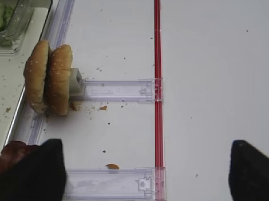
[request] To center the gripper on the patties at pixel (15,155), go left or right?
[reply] left
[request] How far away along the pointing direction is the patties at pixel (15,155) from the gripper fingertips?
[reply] ~14.4 centimeters
